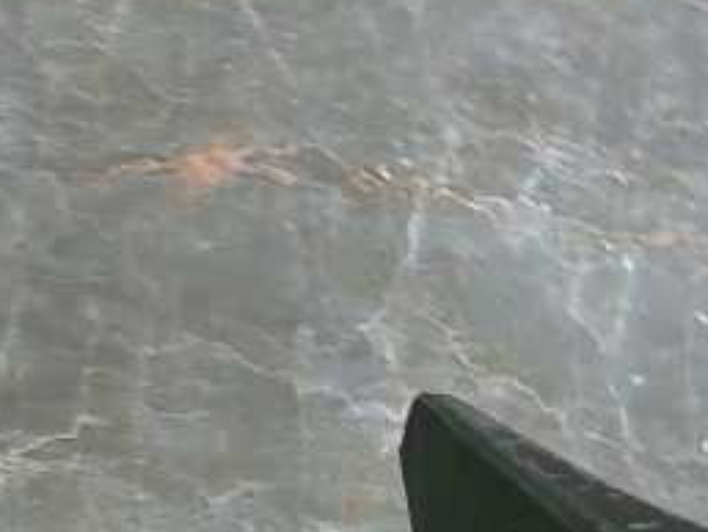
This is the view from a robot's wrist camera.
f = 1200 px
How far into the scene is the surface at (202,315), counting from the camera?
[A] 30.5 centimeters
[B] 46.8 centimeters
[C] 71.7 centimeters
A

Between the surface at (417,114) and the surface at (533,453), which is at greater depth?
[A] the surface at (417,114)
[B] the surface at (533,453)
A

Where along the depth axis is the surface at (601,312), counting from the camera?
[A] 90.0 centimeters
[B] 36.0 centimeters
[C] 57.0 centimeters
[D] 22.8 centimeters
B

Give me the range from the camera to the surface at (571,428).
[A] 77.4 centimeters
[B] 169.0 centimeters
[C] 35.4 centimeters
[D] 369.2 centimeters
C

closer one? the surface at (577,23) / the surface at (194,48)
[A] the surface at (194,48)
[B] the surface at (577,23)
A

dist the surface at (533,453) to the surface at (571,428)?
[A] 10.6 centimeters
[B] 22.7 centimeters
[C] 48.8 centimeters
B

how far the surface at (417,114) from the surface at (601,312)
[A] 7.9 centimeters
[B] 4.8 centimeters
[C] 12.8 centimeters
A

